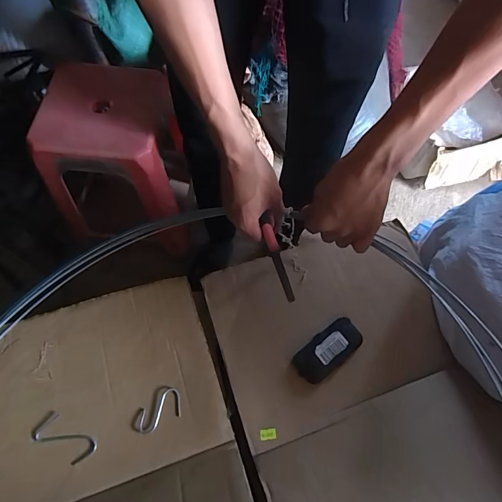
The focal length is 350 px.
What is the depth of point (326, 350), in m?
0.504
